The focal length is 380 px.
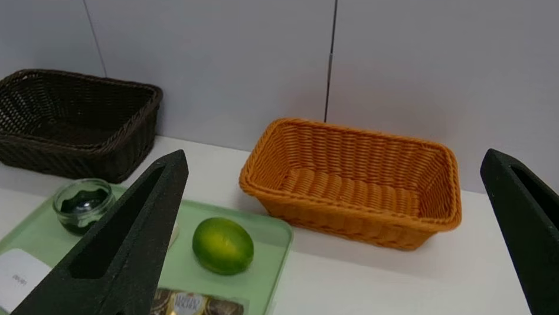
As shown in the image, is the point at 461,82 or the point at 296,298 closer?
the point at 296,298

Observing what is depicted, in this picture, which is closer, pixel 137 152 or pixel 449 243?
pixel 449 243

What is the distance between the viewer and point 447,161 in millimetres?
543

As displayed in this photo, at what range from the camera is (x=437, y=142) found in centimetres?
59.4

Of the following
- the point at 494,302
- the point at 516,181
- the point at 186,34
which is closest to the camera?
the point at 516,181

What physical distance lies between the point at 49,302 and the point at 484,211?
2.086 ft

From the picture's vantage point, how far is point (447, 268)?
19.57 inches

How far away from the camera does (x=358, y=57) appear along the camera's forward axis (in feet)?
1.810

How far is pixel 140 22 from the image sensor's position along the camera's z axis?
0.622m

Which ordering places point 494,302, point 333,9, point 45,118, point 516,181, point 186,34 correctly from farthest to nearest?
point 45,118, point 186,34, point 333,9, point 494,302, point 516,181

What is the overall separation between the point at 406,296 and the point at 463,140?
0.263m

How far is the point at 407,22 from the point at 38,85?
655 mm

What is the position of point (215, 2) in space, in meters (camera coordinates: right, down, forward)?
(-0.090, -0.222, 0.566)

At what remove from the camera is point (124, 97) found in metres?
0.698

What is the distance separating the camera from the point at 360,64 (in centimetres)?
55.6

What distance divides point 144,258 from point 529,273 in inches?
3.57

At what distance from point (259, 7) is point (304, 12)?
2.58 inches

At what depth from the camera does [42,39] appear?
27.46 inches

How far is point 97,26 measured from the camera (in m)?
0.647

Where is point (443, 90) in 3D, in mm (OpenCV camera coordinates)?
(235, -96, 542)

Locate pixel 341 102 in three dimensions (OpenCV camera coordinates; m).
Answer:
(0.098, -0.085, 0.601)

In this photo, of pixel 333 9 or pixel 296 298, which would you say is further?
pixel 333 9

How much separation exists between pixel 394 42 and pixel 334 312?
0.364m
